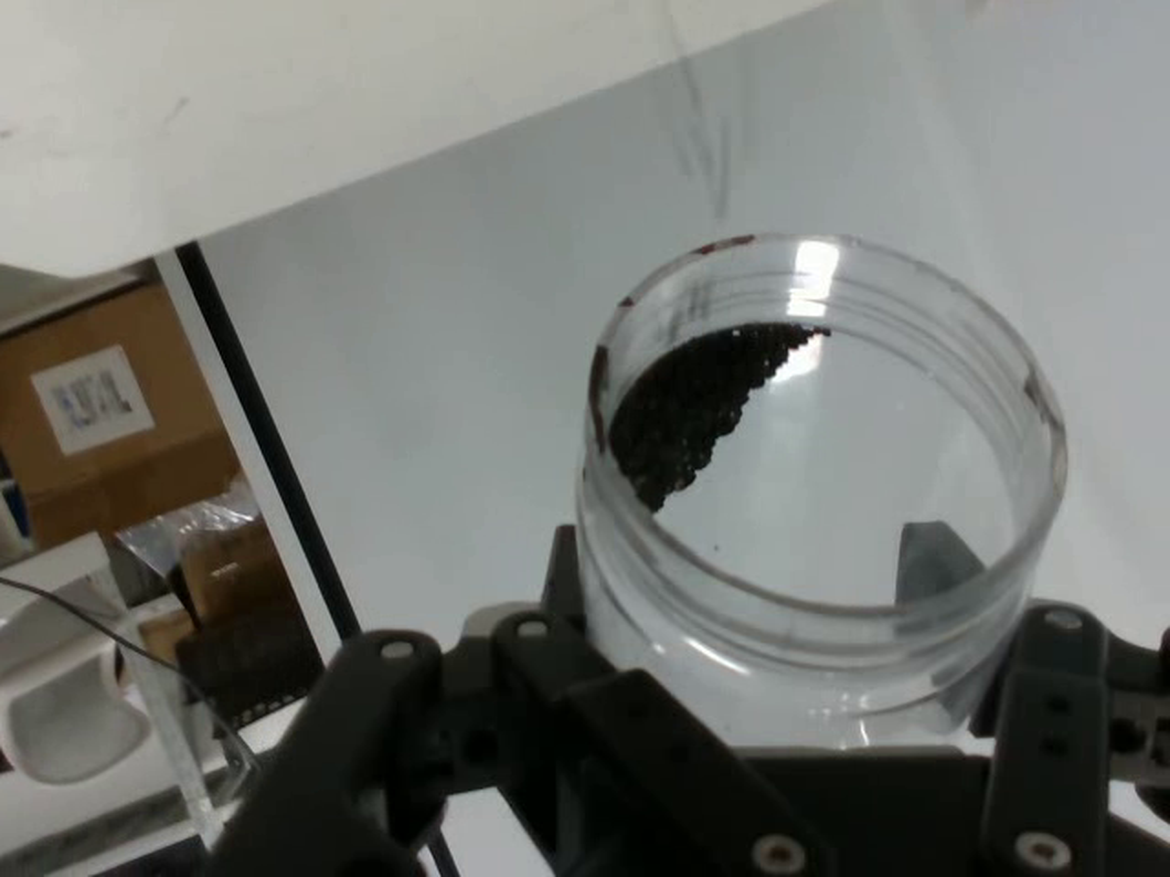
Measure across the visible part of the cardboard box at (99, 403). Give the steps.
True size ≈ 22.4 cm
Edge pixels: (67, 316), (143, 519)
Apparent size = √((143 - 67)² + (519 - 316)²) = 217 px
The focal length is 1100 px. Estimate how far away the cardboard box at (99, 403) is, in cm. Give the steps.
Depth = focal length · true size / apparent size = 1100 · 22.4 / 217 = 113.5 cm
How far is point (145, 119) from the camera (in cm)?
45.3
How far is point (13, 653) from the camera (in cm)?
173.4
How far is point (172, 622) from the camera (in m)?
1.48
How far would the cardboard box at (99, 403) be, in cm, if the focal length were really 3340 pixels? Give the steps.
Depth = focal length · true size / apparent size = 3340 · 22.4 / 217 = 344.8 cm
